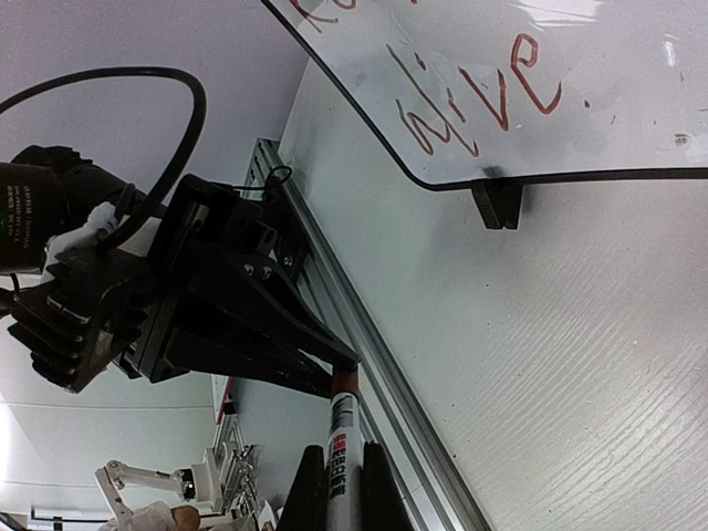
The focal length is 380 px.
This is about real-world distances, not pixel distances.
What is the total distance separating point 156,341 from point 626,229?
23.2 cm

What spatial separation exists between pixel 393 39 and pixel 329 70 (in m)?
0.060

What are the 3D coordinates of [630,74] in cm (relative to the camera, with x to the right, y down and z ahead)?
(10.6, -7.2, 10.2)

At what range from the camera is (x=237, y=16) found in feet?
1.591

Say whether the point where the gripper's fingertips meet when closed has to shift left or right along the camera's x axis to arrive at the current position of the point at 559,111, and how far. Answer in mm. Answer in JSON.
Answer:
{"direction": "right", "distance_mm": 91}

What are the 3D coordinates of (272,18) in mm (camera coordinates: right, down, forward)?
(-116, -389, 504)

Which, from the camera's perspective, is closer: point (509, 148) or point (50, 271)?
point (50, 271)

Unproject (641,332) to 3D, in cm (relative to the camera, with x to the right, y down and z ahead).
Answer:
(14.5, 3.3, 14.7)

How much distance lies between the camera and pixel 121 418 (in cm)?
150.6

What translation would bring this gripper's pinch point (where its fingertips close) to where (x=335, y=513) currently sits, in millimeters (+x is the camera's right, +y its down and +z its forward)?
(-4, -1, -27)

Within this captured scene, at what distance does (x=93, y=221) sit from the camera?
0.365ft

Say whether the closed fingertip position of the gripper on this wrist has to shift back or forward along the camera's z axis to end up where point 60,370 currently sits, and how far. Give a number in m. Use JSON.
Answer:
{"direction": "back", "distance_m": 0.017}

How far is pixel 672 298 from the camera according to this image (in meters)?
0.134

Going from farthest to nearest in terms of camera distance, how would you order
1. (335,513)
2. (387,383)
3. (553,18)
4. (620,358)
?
1. (387,383)
2. (620,358)
3. (553,18)
4. (335,513)

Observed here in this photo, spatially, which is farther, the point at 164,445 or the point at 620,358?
the point at 164,445

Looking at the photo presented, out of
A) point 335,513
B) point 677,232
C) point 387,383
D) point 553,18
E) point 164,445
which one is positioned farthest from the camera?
point 164,445

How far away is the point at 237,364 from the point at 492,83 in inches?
6.69

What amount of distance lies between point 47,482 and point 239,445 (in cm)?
228.7

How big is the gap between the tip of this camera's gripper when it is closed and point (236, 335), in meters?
0.087

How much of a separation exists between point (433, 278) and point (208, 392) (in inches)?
62.74

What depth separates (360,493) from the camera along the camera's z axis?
0.240ft

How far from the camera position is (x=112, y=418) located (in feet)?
4.888

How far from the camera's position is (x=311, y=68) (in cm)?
53.7

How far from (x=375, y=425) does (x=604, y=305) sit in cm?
22.5

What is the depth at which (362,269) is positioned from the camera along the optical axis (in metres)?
0.382

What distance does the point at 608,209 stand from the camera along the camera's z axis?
16.6 cm
